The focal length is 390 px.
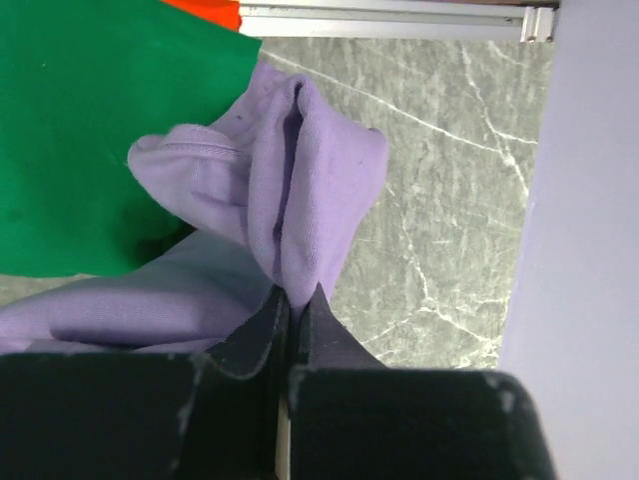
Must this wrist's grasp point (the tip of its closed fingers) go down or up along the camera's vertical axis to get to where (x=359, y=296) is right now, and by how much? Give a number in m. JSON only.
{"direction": "down", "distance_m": 0.047}

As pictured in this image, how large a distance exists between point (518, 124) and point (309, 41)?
0.281 metres

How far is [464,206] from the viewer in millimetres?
482

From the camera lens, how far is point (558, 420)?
1.771 ft

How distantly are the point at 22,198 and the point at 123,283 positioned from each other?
127 millimetres

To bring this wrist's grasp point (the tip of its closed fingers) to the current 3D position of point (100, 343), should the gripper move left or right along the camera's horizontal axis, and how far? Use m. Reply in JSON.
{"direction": "left", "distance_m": 0.083}

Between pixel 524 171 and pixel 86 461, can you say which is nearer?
pixel 86 461

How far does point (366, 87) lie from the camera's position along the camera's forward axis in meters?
0.382

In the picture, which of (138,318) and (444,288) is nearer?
(138,318)

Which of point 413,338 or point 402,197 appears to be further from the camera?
point 413,338

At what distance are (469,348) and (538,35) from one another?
1.379 ft

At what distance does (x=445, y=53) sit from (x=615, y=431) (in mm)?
486

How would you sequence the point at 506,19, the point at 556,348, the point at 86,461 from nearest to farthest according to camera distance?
the point at 86,461 → the point at 506,19 → the point at 556,348

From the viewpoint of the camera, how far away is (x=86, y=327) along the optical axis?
0.513 ft

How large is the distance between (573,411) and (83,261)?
600 millimetres

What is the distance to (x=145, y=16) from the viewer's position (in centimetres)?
25.3

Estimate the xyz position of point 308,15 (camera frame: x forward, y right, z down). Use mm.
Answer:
(349, -9, -204)

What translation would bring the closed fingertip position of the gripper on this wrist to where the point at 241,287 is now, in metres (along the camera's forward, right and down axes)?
(0.030, -0.029, 0.003)

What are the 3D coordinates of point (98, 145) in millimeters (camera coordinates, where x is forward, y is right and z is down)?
(258, -146, -65)

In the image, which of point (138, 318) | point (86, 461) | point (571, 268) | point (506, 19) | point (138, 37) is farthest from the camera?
point (571, 268)

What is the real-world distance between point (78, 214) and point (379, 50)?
0.979 feet

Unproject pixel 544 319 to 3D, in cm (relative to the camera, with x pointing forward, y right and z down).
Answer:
(53.3, 31.2, 10.6)

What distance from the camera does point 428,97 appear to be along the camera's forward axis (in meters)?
0.412

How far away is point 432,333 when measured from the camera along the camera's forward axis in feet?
1.777

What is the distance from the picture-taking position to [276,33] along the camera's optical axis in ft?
1.118

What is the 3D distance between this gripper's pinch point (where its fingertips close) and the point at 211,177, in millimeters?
70

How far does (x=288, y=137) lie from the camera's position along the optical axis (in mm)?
154
